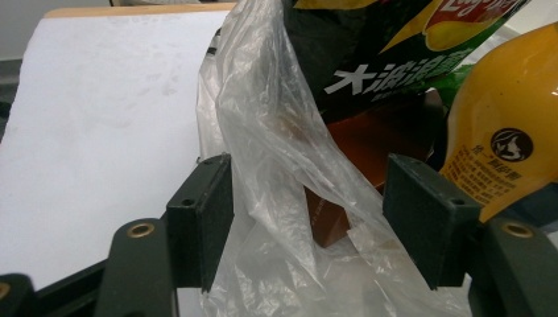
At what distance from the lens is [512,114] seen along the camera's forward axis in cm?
8.3

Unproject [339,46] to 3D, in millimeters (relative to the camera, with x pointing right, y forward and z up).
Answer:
(25, 119, 46)

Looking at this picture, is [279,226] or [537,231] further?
[279,226]

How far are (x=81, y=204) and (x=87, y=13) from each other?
31.8cm

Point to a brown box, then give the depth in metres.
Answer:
(370, 139), 0.168 metres

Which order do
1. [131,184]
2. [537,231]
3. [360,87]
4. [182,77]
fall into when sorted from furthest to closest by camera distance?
[182,77] > [131,184] > [360,87] > [537,231]

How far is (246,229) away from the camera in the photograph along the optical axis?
167 mm

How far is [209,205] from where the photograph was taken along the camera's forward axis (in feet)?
0.252

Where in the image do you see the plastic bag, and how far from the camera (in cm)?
(276, 152), 13.1 cm

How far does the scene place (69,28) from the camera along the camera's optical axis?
13.01 inches

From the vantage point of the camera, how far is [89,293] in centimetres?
6.0

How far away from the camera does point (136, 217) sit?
0.585 feet

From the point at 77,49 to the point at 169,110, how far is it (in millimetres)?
148

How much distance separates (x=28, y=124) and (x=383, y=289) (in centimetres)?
28.1

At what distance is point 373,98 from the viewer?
0.546 feet

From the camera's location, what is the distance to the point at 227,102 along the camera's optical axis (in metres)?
0.142

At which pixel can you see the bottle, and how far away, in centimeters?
(500, 132), 8.7 centimeters

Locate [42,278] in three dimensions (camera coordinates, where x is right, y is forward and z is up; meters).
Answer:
(-0.123, 0.149, -0.062)

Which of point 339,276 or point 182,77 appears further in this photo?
point 182,77

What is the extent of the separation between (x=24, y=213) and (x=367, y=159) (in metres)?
0.206
